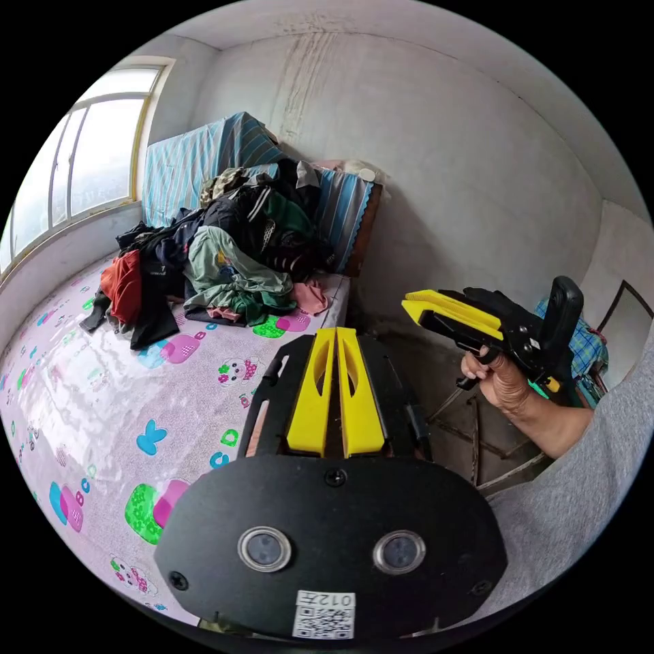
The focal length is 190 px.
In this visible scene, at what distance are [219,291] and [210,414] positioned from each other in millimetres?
513

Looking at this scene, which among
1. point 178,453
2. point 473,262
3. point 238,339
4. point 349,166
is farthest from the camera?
point 473,262

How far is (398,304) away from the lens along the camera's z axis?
175.6 centimetres

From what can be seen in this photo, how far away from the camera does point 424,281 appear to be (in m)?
1.58

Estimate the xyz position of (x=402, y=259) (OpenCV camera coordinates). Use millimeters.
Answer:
(618, -630, 1535)

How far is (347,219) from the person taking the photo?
1007 millimetres

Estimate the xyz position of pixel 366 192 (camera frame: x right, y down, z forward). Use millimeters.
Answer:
(191, -781, 895)

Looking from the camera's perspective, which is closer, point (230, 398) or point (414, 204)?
point (230, 398)

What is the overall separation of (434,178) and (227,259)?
160.4 cm

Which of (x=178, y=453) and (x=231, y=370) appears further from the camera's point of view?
(x=231, y=370)

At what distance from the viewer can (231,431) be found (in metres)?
0.39

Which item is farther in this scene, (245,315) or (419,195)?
(419,195)

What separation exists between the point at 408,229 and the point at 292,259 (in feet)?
3.61

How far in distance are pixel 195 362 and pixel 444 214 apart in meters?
1.86

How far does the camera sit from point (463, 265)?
1395 millimetres

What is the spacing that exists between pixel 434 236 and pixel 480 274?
56.5cm

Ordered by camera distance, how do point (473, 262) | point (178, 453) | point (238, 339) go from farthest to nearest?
point (473, 262), point (238, 339), point (178, 453)

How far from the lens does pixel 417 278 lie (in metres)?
1.58

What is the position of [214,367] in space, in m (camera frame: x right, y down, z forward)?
(-0.367, 0.110, 0.525)

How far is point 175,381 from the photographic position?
45.4 centimetres

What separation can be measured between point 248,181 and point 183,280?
24.36 inches

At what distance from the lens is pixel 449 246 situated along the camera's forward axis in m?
1.36

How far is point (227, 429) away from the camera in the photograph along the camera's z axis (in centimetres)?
39.5
